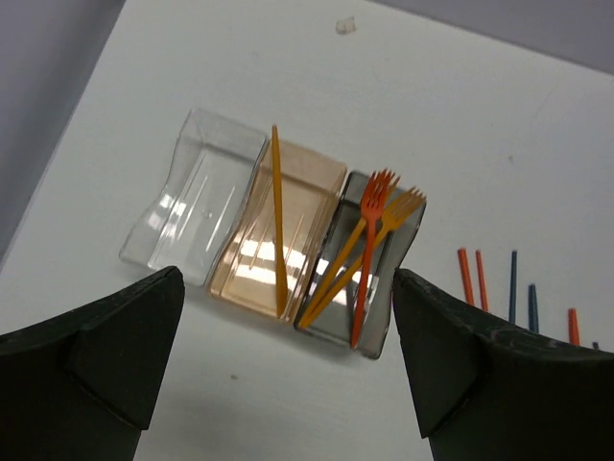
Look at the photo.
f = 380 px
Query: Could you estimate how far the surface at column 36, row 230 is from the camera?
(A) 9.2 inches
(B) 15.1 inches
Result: (B)
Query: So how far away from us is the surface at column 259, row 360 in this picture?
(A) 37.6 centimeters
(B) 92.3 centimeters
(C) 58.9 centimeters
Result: (A)
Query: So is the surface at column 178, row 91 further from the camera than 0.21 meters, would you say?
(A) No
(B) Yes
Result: (B)
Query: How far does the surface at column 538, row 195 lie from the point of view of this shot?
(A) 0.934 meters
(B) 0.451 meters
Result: (B)
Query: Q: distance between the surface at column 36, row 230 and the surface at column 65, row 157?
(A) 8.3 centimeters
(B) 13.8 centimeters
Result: (A)
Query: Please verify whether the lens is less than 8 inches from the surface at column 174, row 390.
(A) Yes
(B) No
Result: (B)
